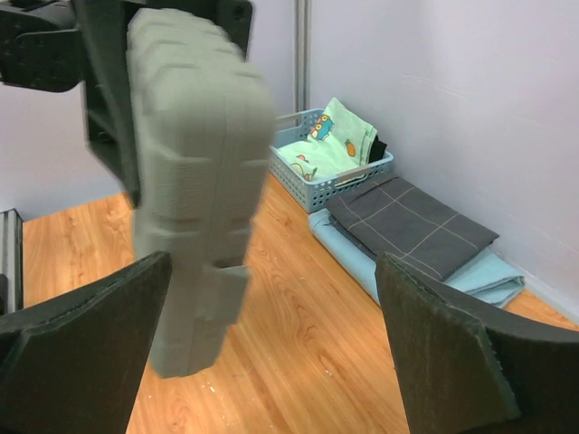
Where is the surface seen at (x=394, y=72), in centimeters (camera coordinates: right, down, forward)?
(20.9, -27.5, 67.8)

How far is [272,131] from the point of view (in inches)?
5.08

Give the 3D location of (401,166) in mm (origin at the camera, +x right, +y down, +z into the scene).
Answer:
(243, -102, 746)

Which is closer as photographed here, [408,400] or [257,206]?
[408,400]

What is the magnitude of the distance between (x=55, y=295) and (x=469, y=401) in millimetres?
657

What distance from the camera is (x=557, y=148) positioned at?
48.0 cm

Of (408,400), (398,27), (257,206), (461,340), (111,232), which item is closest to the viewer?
(461,340)

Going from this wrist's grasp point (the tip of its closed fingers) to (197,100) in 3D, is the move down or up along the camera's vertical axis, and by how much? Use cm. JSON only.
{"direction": "up", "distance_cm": 5.7}

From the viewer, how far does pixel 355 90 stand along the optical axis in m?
0.792

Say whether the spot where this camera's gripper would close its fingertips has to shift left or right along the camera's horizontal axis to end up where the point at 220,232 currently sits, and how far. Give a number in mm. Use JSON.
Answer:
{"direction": "left", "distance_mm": 22}

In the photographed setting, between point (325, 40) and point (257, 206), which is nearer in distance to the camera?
point (257, 206)

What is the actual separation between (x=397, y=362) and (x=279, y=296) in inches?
17.76

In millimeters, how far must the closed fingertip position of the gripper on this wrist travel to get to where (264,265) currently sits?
473

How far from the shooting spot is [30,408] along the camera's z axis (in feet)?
0.230

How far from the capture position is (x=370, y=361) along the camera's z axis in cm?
47.6

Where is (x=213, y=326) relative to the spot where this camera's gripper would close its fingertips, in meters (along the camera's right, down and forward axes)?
(-0.035, 0.043, 0.048)

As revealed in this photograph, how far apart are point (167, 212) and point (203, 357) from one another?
0.120 metres

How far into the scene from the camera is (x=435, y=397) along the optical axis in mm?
91

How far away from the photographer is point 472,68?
0.545 meters

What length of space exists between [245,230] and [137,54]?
3.52 inches

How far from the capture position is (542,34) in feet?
1.488

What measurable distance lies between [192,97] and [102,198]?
76.3 centimetres

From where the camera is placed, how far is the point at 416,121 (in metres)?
0.674

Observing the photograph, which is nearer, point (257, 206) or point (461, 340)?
point (461, 340)

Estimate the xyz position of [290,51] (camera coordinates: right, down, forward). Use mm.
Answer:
(10, -416, 889)

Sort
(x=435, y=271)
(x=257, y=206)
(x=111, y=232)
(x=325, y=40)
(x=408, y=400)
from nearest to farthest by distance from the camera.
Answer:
(x=408, y=400) → (x=257, y=206) → (x=435, y=271) → (x=111, y=232) → (x=325, y=40)

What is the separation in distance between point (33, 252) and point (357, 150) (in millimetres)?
678
